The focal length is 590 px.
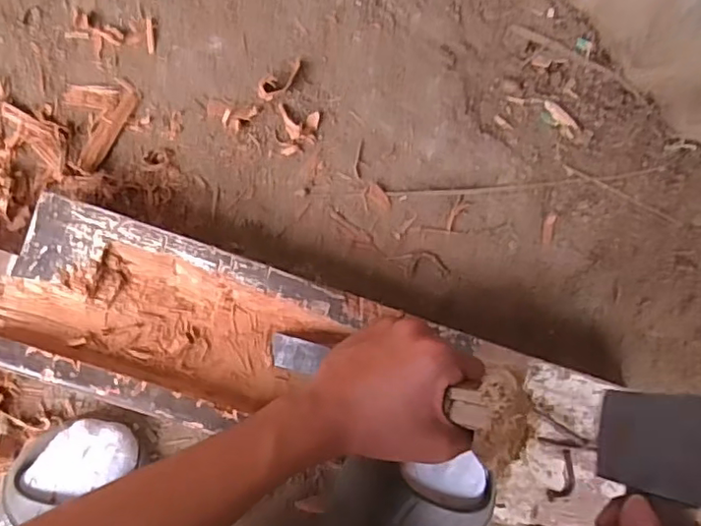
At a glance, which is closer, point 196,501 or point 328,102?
point 196,501

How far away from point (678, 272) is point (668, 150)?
0.121 m

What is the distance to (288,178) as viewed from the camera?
515 mm

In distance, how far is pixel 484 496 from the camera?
446 millimetres

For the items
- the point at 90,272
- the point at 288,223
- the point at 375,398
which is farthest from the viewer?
the point at 288,223

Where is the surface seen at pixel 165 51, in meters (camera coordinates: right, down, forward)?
(-0.156, -0.176, 0.499)

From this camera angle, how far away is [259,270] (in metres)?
0.450

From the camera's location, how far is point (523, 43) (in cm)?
59.1

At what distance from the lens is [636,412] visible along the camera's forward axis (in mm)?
346

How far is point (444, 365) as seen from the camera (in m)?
0.370

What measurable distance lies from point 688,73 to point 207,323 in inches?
18.51

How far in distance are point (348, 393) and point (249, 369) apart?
0.390 ft

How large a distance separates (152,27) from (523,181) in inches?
13.93

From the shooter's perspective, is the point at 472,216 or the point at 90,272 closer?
the point at 90,272

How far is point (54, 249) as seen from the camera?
413 millimetres

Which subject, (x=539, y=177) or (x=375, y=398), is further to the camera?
(x=539, y=177)

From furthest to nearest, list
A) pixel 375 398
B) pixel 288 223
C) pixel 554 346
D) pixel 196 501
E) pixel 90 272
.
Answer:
pixel 554 346
pixel 288 223
pixel 90 272
pixel 375 398
pixel 196 501

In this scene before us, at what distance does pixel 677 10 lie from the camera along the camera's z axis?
20.71 inches

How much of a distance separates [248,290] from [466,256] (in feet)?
0.678

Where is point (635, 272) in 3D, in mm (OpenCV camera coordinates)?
(268, 12, 595)

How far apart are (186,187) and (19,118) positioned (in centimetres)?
14.3

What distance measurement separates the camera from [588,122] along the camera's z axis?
0.606 m

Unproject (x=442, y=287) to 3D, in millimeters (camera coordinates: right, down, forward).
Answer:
(81, 23, 542)
